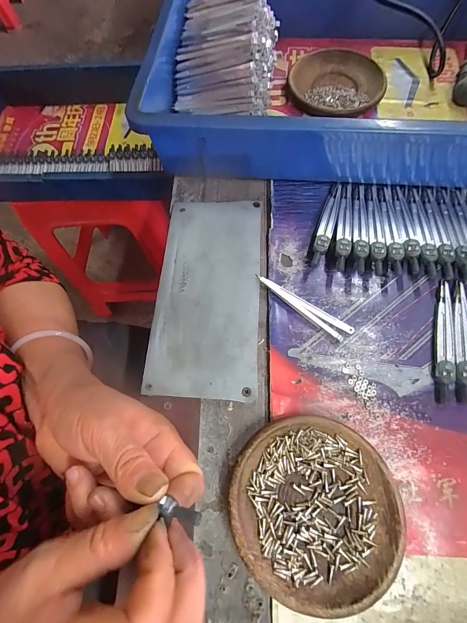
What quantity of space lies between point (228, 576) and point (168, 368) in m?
0.15

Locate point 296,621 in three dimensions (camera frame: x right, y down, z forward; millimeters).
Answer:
(41, 200, 197)

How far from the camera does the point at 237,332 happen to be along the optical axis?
0.27m

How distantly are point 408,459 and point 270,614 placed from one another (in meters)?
0.14

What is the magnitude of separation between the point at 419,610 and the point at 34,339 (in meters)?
0.34

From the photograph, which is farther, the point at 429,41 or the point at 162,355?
the point at 429,41

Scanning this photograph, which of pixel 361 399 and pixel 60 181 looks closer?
pixel 361 399

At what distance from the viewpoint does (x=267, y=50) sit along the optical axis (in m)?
0.33

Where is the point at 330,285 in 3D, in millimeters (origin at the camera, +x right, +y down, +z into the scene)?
(92, -25, 286)

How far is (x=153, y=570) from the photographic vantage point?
13.3 centimetres

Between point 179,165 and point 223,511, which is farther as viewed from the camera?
point 179,165

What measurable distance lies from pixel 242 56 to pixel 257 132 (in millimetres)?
113

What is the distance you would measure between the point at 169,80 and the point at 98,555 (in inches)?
16.61

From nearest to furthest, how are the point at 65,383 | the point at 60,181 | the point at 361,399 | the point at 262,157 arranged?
the point at 65,383 → the point at 361,399 → the point at 262,157 → the point at 60,181

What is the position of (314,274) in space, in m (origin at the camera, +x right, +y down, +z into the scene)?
(0.078, -0.036, 0.291)

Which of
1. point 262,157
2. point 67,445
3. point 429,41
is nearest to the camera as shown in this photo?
point 67,445

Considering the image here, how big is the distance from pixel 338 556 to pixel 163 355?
7.49 inches

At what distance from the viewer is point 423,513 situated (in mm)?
216

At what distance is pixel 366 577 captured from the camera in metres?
0.20

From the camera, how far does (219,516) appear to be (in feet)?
0.74

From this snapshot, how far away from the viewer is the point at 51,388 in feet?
0.71

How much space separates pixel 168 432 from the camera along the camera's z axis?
0.20 metres

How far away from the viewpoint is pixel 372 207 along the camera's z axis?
0.31 m
